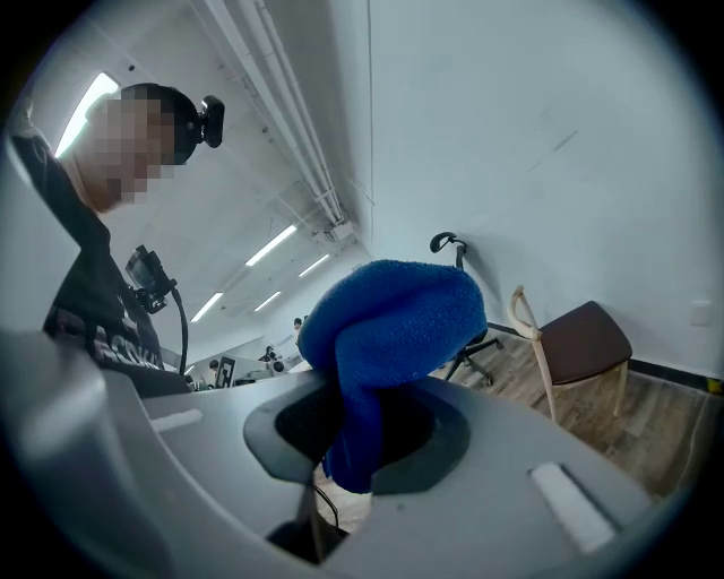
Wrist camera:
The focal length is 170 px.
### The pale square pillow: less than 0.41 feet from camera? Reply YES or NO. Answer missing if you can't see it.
missing

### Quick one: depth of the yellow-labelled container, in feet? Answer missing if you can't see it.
missing

